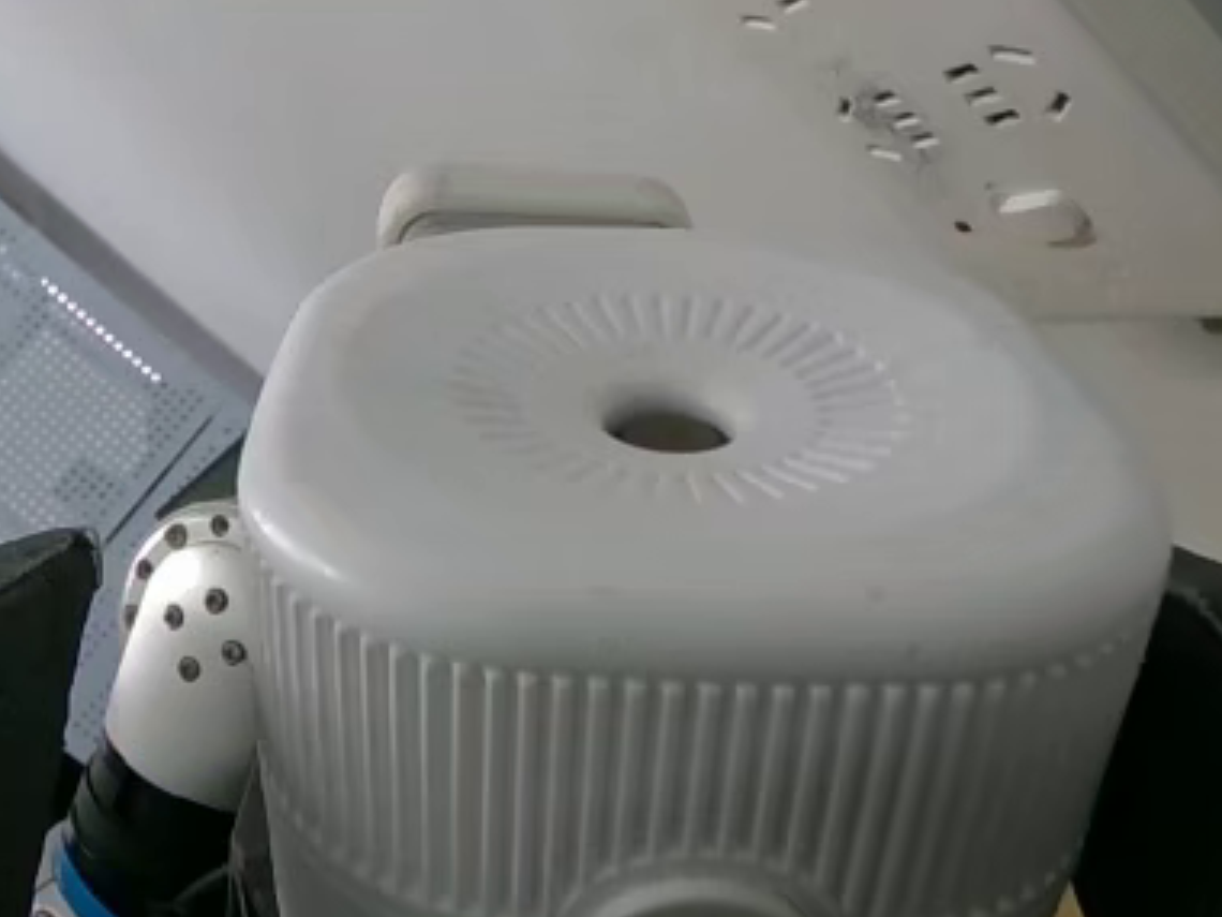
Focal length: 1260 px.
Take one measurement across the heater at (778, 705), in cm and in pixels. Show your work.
Actual size ≈ 5.2 cm
Opposite edges: (258, 565), (1093, 790)
Apparent size = √((1093 - 258)² + (790 - 565)²) = 865 px
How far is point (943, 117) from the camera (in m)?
0.242
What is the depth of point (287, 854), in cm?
8.4
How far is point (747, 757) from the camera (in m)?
0.068
